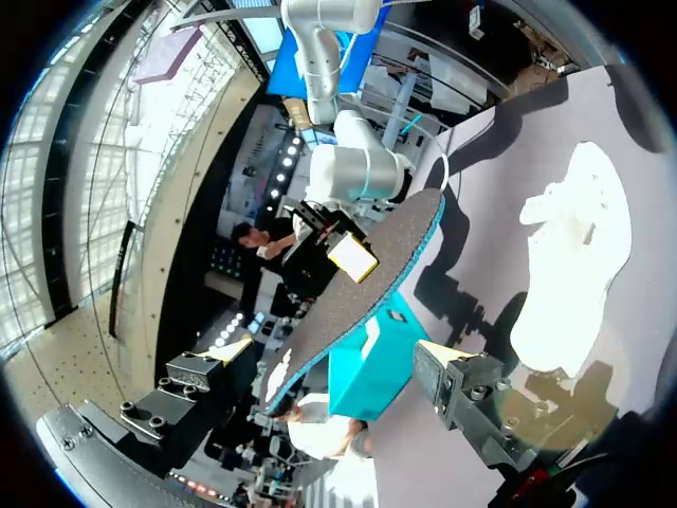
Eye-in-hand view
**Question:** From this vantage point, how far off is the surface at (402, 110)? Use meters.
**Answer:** Approximately 1.946 meters.

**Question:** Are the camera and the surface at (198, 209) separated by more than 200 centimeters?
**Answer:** Yes

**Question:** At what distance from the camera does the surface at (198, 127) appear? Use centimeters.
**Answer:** It's roughly 416.5 centimeters from the lens.

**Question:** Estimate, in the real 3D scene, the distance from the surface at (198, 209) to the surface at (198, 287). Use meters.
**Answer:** Around 2.226 meters.

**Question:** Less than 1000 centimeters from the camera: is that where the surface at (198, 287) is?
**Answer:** Yes

